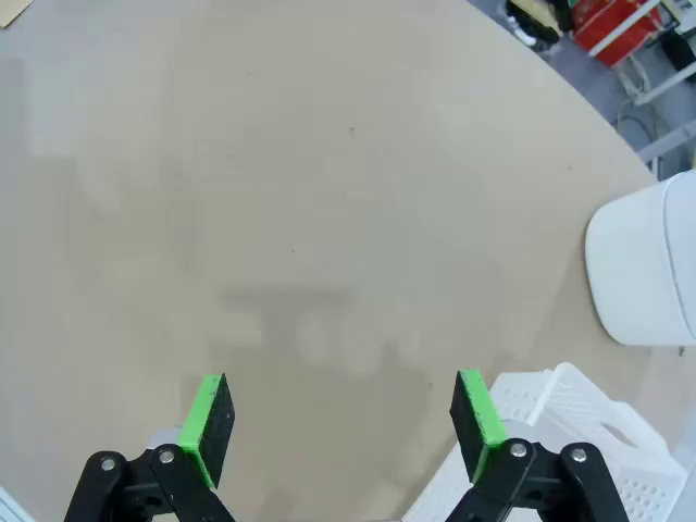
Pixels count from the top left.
Is the point at (152, 252) more distant from the camera than 500 millimetres? (yes/no)
Answer: No.
So how far away from us is the point at (476, 302) in this picture (mm)? Reply in plain English.
Answer: In this image, the depth of the point at (476, 302) is roughly 270 millimetres.
Less than 400 millimetres from the camera: is that where the point at (382, 141) is? (yes/no)
Answer: Yes.
Could you work out the distance between the point at (252, 271) and the point at (476, 302) (mm)? Reply in plain English.
Answer: From the point at (252, 271) to the point at (476, 302) it is 155 millimetres.
